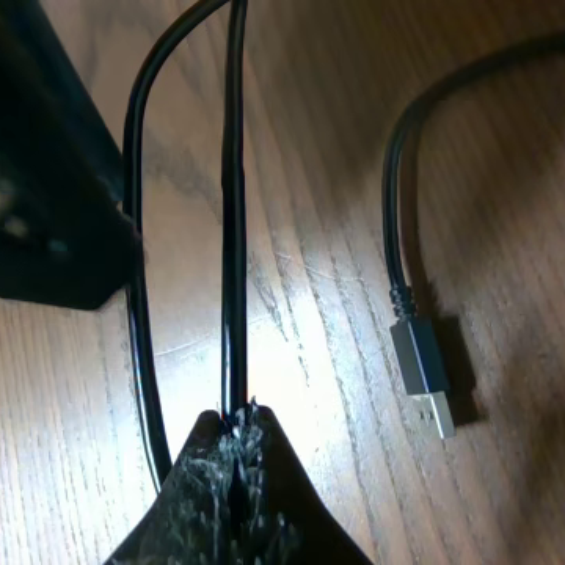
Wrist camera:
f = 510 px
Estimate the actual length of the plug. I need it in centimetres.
3.6 centimetres.
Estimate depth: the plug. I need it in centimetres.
14.1 centimetres.
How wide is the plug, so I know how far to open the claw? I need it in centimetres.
1.1 centimetres.
